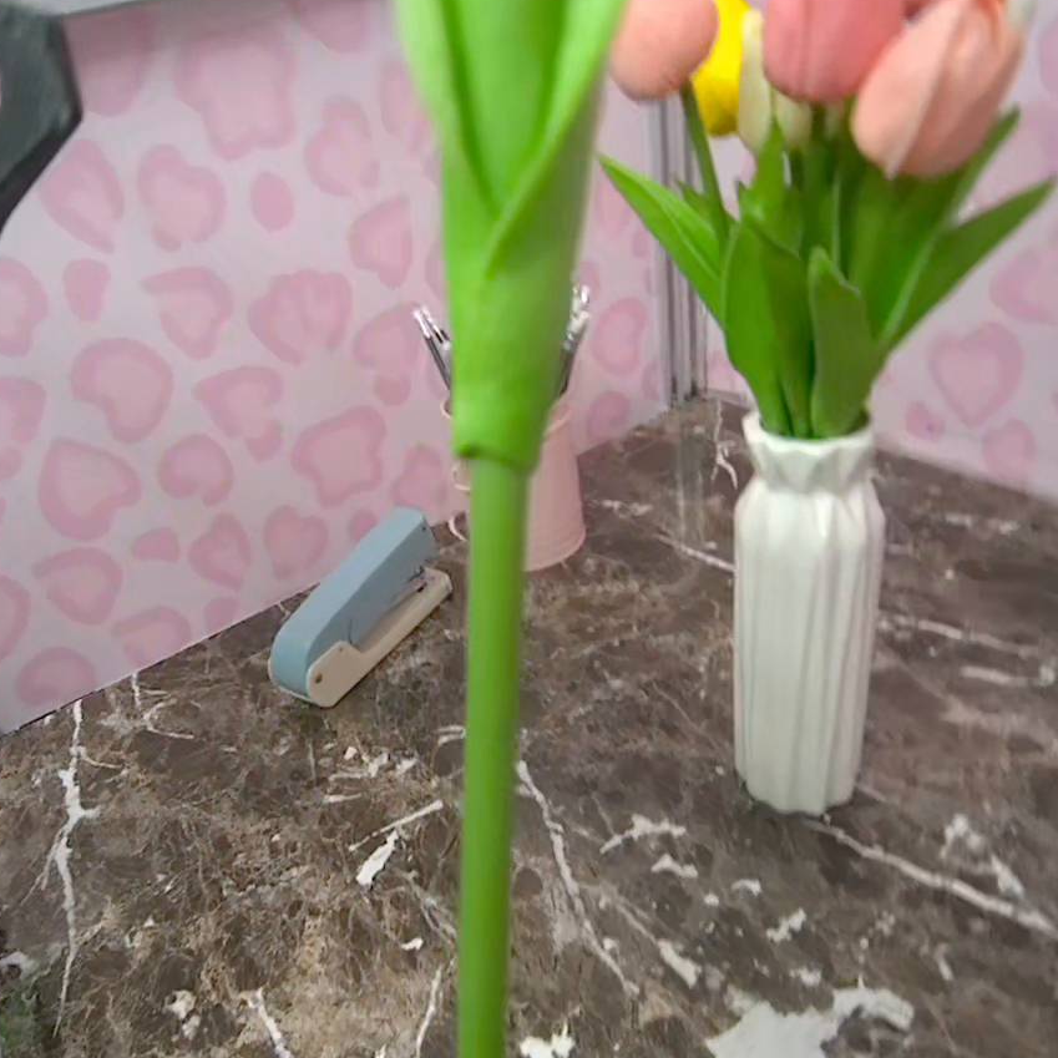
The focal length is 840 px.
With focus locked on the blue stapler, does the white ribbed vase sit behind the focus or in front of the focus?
in front of the focus
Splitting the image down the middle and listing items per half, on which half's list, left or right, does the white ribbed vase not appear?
left
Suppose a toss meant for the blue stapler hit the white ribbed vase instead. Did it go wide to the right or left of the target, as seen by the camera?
right
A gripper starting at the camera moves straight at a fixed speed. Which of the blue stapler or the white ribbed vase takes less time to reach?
the white ribbed vase
